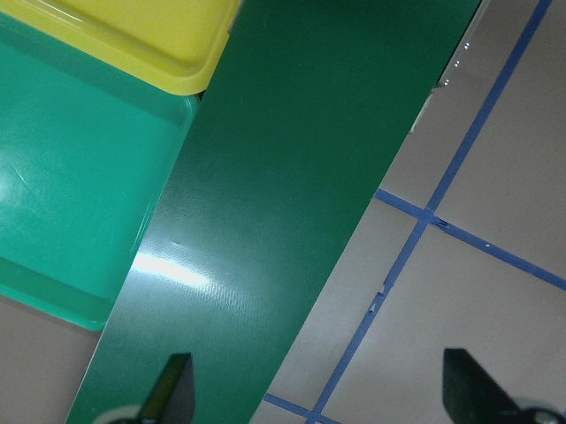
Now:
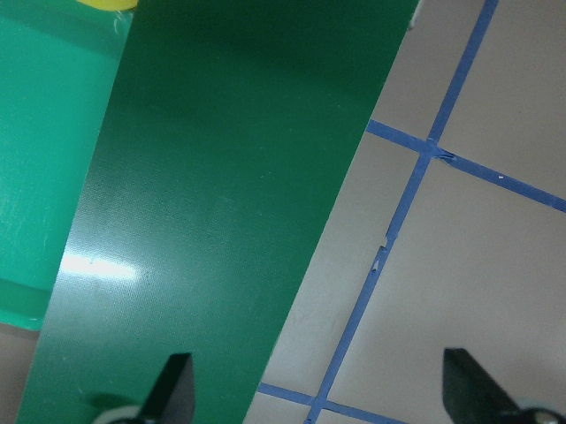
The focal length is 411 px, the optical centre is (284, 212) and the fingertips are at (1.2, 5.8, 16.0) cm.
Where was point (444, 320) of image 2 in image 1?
[428, 360]
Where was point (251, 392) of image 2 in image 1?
[260, 396]
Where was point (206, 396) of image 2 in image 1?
[221, 396]
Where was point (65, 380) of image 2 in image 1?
[117, 374]
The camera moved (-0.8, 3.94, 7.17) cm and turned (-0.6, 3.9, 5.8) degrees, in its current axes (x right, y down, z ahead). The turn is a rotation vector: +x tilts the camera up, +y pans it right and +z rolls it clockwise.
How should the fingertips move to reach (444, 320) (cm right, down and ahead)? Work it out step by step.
In image 1: (428, 360)
Lens distortion: small
Without the rotation = (428, 360) rotated by (0.6, -3.9, -5.8) degrees = (410, 338)
Shift in x = 410 − 444 = -34 px
Pixels from centre = 410 − 284 = 126 px
Depth = (focal length × move right − pixels from centre × move ahead) ÷ shift = (411 × (-0.8) − 126 × 7.17) ÷ (-34) = (-328.8 − 903.42) ÷ (-34) = -1232.22 ÷ (-34) = 36.2 cm
Right of the camera = (x − centre x) × depth ÷ focal length = (444 − 284) × 36.2 ÷ 411 = 14.1 cm
Down from the camera = (y − centre y) × depth ÷ focal length = (320 − 212) × 36.2 ÷ 411 = 9.5 cm
From the fingertips = (right, down, depth) − fingertips = (14.1, 9.5, 36.2) − (1.2, 5.8, 16.0) = (12.9, 3.7, 20.2) cm
Between the fingers? no
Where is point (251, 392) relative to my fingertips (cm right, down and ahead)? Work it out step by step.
In image 1: (260, 396)
Lens distortion: small
Without the rotation = (260, 396) rotated by (0.6, -3.9, -5.8) degrees = (251, 395)
Shift in y = 395 − 392 = 3 px, too small to triangulate
Estimated depth ≈ 28.6 cm
Right of the camera = (x − centre x) × depth ÷ focal length = (251 − 284) × 28.6 ÷ 411 = -2.3 cm
Down from the camera = (y − centre y) × depth ÷ focal length = (392 − 212) × 28.6 ÷ 411 = 12.5 cm
From the fingertips = (right, down, depth) − fingertips = (-2.3, 12.5, 28.6) − (1.2, 5.8, 16.0) = (-3.5, 6.7, 12.6) cm
Between the fingers? no
